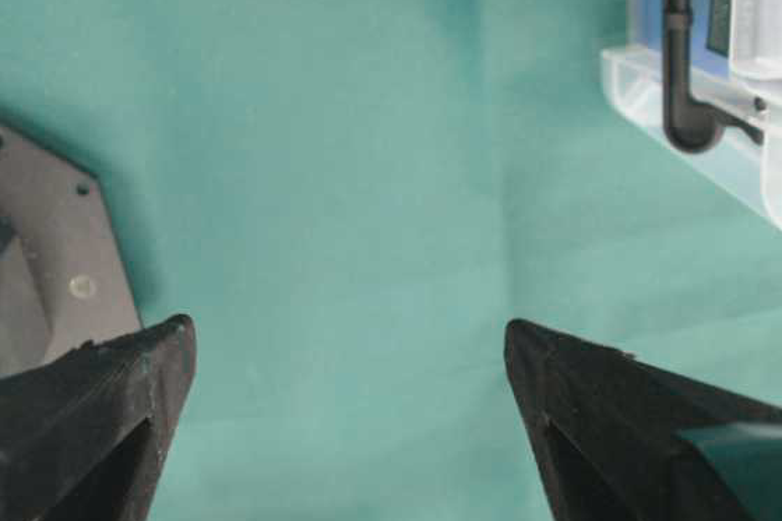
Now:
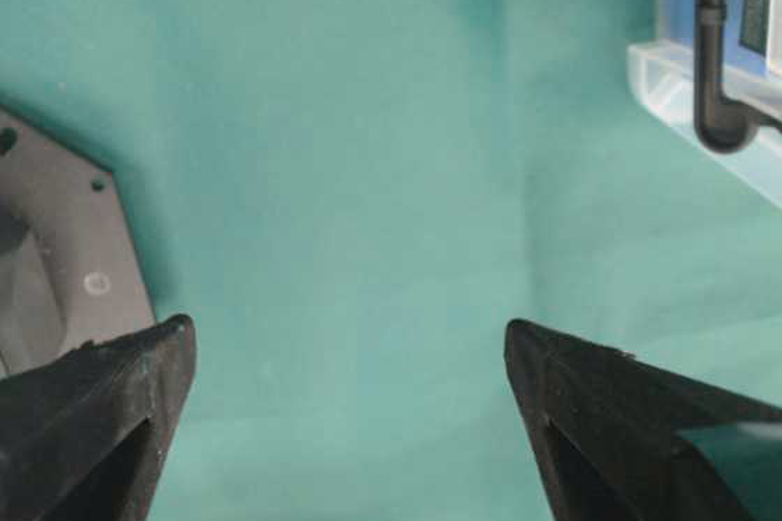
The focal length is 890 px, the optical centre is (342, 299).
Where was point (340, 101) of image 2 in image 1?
[320, 106]
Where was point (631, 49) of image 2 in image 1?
[604, 53]
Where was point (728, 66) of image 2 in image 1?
[695, 69]
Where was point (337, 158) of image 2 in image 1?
[318, 162]
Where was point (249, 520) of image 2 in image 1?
[235, 520]
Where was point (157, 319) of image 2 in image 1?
[143, 322]
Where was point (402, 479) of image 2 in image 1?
[387, 479]
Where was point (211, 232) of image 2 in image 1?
[195, 235]
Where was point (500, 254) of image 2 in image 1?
[480, 255]
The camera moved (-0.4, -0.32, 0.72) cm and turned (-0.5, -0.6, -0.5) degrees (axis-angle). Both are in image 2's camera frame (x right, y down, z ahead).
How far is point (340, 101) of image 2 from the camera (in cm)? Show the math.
Same point in image 1: (320, 106)
Lens distortion: small
With the camera's turn undone = (320, 106) rotated by (0.5, 0.6, 0.5) degrees = (331, 98)
Parallax in x = 331 - 340 = -9 px, too small to triangulate
Estimated depth ≈ 38.7 cm
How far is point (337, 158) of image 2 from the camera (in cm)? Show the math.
Same point in image 1: (318, 162)
Lens distortion: small
With the camera's turn undone = (318, 162) rotated by (0.5, 0.6, 0.5) degrees = (329, 154)
Parallax in x = 329 - 337 = -8 px, too small to triangulate
Estimated depth ≈ 39.8 cm
